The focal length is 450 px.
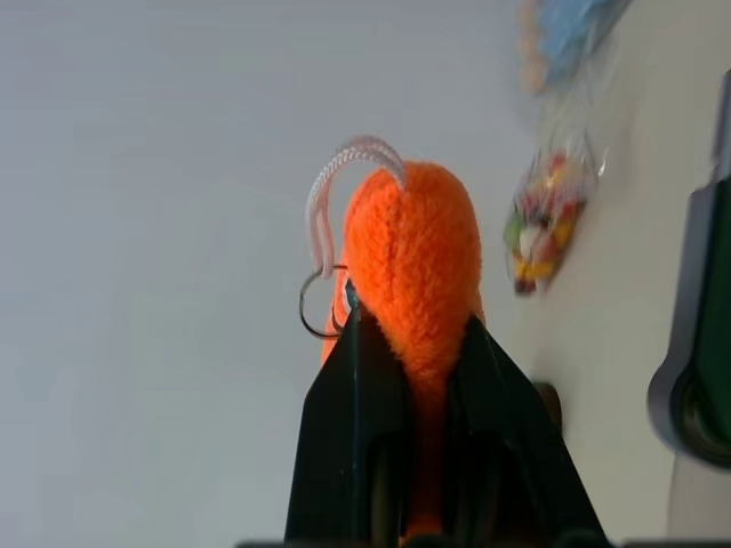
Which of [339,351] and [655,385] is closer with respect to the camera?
[339,351]

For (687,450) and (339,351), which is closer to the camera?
(339,351)

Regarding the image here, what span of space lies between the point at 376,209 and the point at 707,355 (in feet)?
0.47

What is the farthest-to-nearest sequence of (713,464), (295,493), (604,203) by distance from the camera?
(604,203), (713,464), (295,493)

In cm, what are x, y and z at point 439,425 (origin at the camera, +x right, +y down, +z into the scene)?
(1.1, 2.3, 6.8)

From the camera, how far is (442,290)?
0.07 metres

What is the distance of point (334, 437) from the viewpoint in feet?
0.20

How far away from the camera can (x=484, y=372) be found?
0.07m

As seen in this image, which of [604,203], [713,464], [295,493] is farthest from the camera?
[604,203]

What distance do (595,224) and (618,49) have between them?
0.606 feet

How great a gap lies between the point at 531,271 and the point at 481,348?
426mm

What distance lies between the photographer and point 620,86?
0.42m

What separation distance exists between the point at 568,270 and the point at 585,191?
78mm

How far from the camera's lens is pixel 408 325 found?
2.68 inches

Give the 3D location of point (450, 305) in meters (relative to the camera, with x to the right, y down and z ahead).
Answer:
(0.013, 0.005, 0.069)

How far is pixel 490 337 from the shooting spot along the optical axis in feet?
0.23

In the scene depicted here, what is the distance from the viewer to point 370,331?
72mm

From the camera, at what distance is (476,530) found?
0.204ft

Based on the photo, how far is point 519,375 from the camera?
0.07m

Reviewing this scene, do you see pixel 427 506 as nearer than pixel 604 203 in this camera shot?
Yes

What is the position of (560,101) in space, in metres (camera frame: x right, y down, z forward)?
(0.248, -0.221, 0.572)
